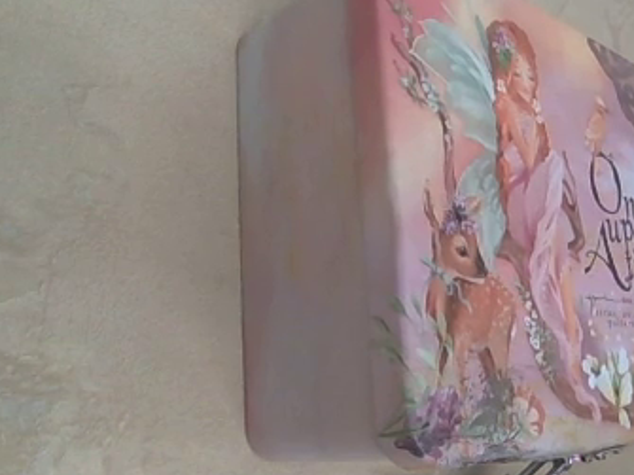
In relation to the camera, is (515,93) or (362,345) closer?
(362,345)

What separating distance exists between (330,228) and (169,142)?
0.237 ft

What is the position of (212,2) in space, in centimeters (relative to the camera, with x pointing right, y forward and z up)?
(-4.1, 30.5, 9.4)

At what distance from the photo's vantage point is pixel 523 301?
254mm

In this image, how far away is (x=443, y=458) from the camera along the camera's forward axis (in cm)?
21.0

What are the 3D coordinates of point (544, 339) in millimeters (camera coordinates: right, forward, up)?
(81, 258, -37)

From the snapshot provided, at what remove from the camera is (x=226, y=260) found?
28.1 cm

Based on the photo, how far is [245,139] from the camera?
290mm

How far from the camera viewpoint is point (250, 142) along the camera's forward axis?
0.287 metres

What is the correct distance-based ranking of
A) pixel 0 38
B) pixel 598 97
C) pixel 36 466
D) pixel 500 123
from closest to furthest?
pixel 36 466 → pixel 0 38 → pixel 500 123 → pixel 598 97

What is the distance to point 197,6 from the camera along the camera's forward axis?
0.982 feet

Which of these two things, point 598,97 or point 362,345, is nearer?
point 362,345

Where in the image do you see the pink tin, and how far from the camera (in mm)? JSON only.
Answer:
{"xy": [530, 205], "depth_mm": 269}

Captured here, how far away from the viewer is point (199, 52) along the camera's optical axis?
29.5 centimetres

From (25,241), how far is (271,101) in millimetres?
99

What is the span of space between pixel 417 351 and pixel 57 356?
0.367 feet

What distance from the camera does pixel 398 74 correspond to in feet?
0.770

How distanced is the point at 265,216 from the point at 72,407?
9.4 cm
